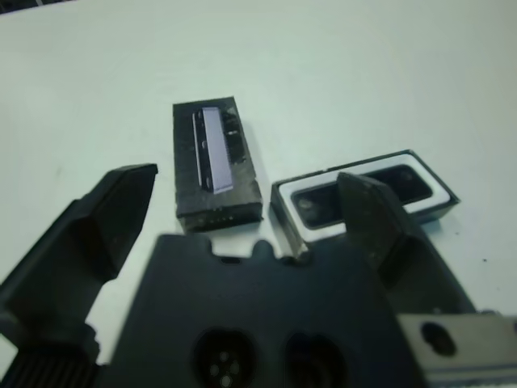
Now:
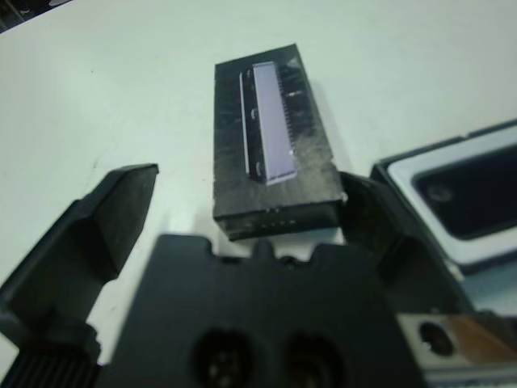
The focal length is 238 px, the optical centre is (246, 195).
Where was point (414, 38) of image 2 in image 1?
[334, 106]
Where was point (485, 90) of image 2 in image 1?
[372, 146]
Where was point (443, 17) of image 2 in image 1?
[355, 93]
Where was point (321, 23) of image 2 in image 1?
[275, 85]
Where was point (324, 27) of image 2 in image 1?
[276, 88]
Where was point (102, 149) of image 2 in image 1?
[93, 159]
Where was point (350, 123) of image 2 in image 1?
[287, 159]
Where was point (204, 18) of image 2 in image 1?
[187, 64]
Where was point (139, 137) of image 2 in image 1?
[128, 153]
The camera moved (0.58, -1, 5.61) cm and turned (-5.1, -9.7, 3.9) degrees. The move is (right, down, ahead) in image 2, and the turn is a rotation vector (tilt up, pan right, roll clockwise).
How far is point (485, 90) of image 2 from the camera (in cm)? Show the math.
In image 1: (372, 146)
Lens distortion: too large to triangulate
Depth ≈ 13.6 cm
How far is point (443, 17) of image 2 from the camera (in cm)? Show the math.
In image 1: (355, 93)
Lens distortion: too large to triangulate
Depth ≈ 17.1 cm
